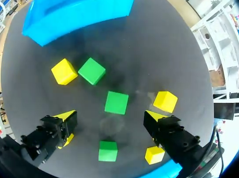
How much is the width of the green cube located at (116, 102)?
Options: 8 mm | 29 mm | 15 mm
29 mm
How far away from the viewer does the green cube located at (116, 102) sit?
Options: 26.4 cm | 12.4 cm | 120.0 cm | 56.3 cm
12.4 cm
